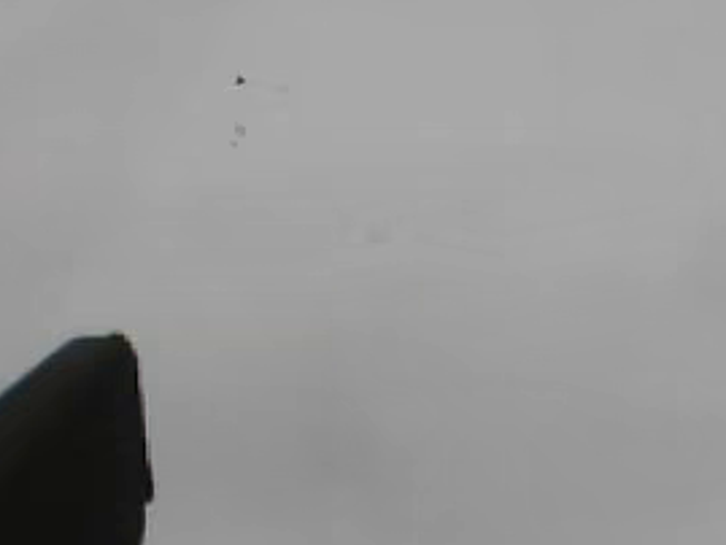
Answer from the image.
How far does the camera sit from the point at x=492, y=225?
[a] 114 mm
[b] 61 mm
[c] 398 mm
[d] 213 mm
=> c
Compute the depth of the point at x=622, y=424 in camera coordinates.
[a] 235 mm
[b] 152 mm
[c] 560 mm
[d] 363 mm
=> d
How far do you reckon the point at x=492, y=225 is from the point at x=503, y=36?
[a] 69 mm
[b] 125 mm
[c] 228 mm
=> a
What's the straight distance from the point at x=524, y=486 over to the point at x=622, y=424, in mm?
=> 30 mm
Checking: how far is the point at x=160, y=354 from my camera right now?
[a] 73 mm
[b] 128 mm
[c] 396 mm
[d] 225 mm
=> c
